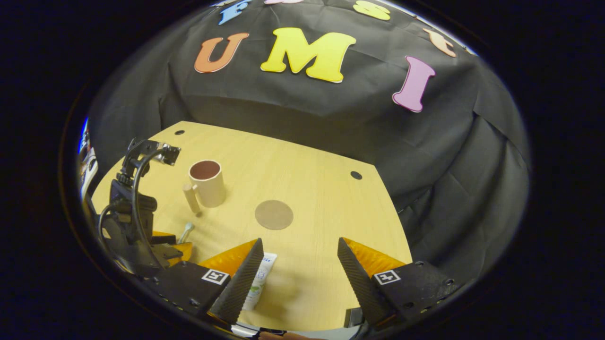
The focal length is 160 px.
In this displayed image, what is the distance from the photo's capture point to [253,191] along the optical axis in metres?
0.379

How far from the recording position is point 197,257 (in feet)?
0.636

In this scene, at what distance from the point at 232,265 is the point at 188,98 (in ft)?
3.097

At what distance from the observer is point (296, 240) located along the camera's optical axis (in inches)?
11.62

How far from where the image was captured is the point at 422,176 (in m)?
0.626

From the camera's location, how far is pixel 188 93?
0.539 m

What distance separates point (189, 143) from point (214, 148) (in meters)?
0.135

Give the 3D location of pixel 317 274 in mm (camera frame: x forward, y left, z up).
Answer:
(234, -28, -221)

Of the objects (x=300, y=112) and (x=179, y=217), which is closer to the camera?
(x=179, y=217)

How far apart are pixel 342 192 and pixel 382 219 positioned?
162 millimetres

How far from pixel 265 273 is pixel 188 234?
0.180 m

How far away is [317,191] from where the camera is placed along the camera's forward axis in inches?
17.33

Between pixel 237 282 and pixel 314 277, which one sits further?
pixel 314 277

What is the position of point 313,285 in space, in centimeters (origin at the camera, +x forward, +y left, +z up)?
(21.1, -1.8, -23.6)

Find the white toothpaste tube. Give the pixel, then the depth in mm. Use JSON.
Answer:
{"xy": [260, 283], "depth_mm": 190}

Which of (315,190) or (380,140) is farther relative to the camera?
(380,140)

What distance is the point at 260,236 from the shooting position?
0.921 feet

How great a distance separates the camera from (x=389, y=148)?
60.1 cm
